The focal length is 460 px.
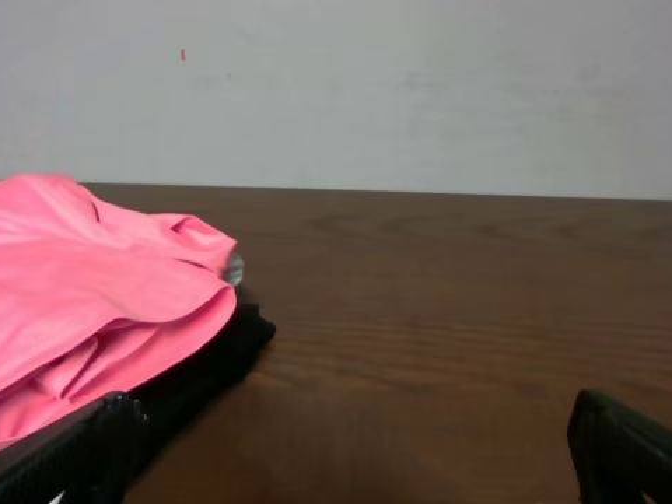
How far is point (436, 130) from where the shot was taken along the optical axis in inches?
22.93

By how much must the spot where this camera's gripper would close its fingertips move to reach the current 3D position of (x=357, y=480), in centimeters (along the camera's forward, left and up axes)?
(16.5, -1.1, -9.8)

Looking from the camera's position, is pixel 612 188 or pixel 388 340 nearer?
pixel 388 340

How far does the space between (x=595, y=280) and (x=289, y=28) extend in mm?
435

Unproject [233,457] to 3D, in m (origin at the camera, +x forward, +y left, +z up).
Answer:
(0.272, 0.062, -0.123)

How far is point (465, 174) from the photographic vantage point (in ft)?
2.000

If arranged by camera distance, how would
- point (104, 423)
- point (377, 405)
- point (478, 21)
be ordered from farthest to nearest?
point (478, 21) > point (377, 405) > point (104, 423)

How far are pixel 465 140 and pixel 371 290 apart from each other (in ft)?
0.913

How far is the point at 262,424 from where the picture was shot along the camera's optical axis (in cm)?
29.2

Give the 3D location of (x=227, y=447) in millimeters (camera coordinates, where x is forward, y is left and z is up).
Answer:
(278, 66, -119)

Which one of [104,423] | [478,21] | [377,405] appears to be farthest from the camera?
[478,21]

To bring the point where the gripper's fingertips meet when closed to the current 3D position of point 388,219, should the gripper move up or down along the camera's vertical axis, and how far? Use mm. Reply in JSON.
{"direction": "up", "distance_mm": 74}

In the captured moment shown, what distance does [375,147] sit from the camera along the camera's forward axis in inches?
23.46

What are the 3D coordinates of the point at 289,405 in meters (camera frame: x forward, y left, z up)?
(0.307, 0.032, -0.104)

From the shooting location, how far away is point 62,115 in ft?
1.932

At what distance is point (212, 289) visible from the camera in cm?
25.9

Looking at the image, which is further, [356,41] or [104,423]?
[356,41]

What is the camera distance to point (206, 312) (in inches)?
10.24

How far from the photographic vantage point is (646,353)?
0.355 meters

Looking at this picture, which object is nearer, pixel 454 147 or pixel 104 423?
pixel 104 423

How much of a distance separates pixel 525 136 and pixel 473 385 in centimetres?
38.5

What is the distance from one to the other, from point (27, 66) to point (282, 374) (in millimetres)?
518

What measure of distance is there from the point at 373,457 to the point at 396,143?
41.8 centimetres

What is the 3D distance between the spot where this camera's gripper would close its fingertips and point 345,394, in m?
0.231

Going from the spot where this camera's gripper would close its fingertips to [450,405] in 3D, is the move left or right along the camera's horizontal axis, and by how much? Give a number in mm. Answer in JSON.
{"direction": "right", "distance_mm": 77}

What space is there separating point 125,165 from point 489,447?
56.2cm

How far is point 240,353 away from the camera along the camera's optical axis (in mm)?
327
